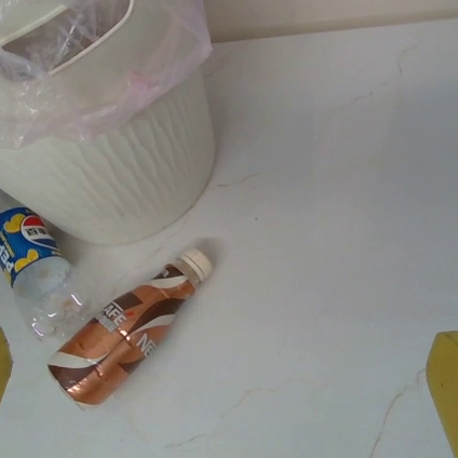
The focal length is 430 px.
**Question:** If the white cap @ (196, 258) is dragged toward the blue-labelled bottle @ (52, 306), which side of the white cap @ (196, 258) trails, right or left?
[A] left [B] right
**Answer:** [B]

**Question:** Would it be false to say the white cap @ (196, 258) is to the left of the blue-labelled bottle @ (52, 306) from the camera's view?
[A] no [B] yes
**Answer:** [B]

